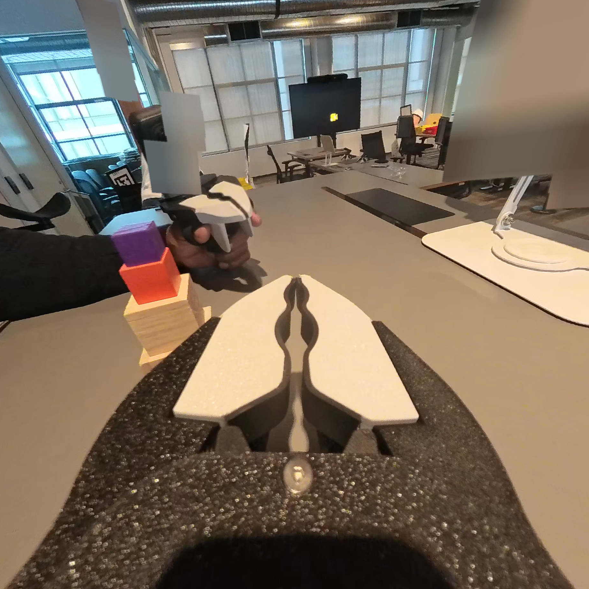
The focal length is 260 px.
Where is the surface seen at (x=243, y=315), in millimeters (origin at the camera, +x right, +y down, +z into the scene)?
(-19, 7, 95)

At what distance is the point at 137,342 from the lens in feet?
0.905

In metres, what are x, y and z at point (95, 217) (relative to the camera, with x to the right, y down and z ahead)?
(-1.236, -0.482, 1.612)

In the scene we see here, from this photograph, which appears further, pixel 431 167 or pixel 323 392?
pixel 431 167

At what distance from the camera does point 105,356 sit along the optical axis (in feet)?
0.865

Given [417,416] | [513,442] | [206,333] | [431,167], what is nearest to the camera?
[417,416]

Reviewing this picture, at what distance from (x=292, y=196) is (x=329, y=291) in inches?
25.09

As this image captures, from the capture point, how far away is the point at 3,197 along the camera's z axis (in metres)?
2.317

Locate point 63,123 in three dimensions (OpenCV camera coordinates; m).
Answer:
(-3.892, -2.903, 4.384)

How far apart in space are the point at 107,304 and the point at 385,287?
0.361 meters

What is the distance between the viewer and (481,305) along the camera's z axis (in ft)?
0.842

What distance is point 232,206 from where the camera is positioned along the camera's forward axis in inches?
9.99

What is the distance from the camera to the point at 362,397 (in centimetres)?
6.7

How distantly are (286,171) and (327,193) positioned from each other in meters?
4.255

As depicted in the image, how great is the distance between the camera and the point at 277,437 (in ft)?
0.579

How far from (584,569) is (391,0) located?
6.706 metres

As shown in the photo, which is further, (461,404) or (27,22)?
(27,22)

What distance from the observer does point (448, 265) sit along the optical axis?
325 millimetres

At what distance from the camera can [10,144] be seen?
2.611 m

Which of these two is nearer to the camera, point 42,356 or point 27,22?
point 42,356

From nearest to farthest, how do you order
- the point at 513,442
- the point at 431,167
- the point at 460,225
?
the point at 513,442 → the point at 460,225 → the point at 431,167

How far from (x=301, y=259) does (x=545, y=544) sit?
13.14 inches

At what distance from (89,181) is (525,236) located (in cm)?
524.3
